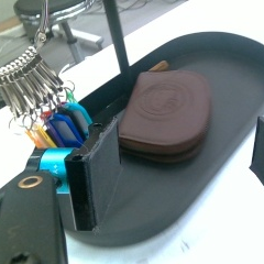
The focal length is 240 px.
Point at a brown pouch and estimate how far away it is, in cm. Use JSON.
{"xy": [164, 116], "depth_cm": 22.8}
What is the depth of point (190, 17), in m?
0.42
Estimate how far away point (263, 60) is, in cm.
29.1
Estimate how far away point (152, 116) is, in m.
0.23
